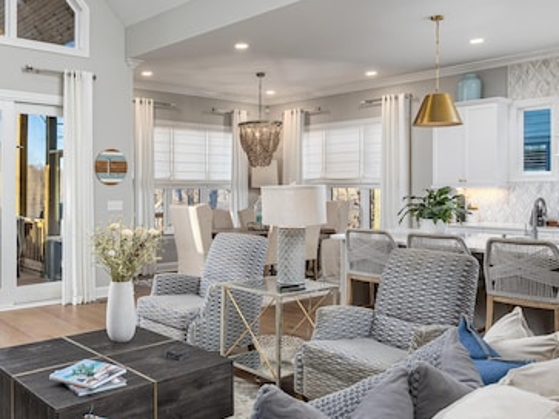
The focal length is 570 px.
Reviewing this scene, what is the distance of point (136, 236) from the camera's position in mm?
3002

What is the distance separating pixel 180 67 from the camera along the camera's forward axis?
22.9 ft

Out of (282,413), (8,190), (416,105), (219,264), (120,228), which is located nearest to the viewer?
(282,413)

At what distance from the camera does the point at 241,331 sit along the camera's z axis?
13.3 feet

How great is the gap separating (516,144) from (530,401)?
6.48 metres

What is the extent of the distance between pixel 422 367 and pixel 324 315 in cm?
201

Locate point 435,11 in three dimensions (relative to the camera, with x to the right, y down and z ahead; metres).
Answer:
(1.32, -1.72, 5.11)

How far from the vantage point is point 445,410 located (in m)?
1.08

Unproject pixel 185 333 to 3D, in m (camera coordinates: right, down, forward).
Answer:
(-0.65, 0.84, 3.83)

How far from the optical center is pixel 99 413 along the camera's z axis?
2265 mm

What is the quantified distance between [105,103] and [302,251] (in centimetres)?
349

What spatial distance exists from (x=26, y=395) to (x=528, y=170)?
623 centimetres

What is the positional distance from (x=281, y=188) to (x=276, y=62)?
370 cm

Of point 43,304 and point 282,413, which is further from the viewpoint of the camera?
point 43,304

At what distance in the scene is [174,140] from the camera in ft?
27.8

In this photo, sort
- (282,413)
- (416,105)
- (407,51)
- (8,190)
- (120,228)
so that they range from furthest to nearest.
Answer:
(416,105)
(407,51)
(8,190)
(120,228)
(282,413)

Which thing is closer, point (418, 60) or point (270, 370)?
point (270, 370)

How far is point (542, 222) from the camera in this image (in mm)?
6192

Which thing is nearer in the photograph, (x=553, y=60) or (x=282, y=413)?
(x=282, y=413)

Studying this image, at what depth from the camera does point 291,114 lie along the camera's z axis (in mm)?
9273

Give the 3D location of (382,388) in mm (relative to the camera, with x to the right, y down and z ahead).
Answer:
(218, 390, 1291)

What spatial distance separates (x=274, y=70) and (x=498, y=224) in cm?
327

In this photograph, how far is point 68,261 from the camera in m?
5.89
